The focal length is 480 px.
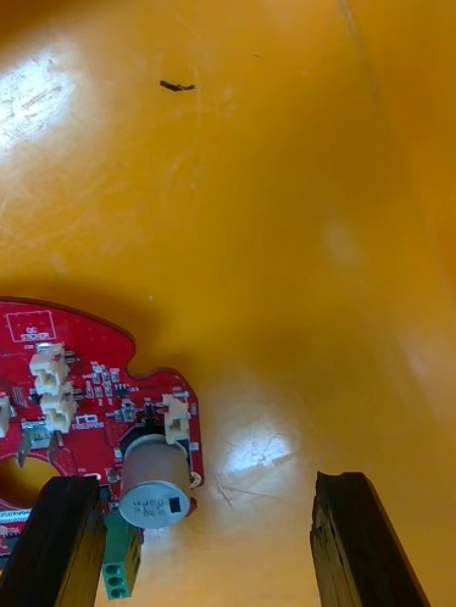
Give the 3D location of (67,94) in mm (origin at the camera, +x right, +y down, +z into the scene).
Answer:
(-35, -46, 101)

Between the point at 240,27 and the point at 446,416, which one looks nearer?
the point at 240,27

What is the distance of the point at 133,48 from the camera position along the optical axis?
0.099m

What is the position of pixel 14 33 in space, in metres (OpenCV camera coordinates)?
(-0.045, -0.057, 0.095)

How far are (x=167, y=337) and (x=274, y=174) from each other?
0.160ft

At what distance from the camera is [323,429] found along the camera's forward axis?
0.458 ft

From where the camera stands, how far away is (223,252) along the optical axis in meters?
0.118

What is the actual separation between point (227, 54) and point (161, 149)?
0.084 ft

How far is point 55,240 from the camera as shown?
112 mm

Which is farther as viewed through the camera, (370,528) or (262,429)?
(262,429)

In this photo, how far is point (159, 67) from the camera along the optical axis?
0.101 m

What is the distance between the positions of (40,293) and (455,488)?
13.4 centimetres

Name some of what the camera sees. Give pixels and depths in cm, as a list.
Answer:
- round red circuit board (51,421): 10.7 cm

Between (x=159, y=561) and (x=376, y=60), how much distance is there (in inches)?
5.91

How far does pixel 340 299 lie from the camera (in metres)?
0.126

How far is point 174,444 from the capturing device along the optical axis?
4.62 inches

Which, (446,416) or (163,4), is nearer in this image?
(163,4)

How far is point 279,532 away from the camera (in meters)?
0.151
